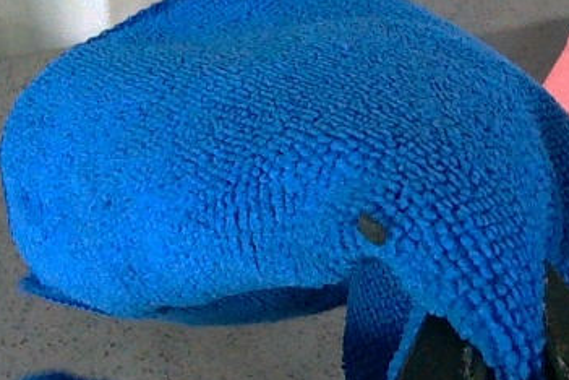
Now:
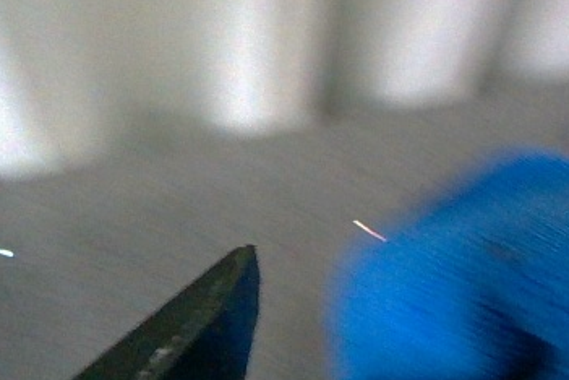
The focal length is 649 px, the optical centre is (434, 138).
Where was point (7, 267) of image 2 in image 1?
out of view
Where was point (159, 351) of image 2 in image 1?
on the gripper
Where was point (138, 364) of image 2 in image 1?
on the gripper
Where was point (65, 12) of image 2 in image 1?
out of view
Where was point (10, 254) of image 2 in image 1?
out of view
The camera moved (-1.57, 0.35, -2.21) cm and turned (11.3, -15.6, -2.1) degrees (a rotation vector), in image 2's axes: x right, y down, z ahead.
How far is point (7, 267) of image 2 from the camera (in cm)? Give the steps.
In image 1: out of view, so can't triangulate
Estimated depth ≈ 42.6 cm
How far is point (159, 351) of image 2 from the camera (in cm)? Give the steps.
In image 1: it moves with the camera, so can't triangulate
Estimated depth ≈ 7.5 cm
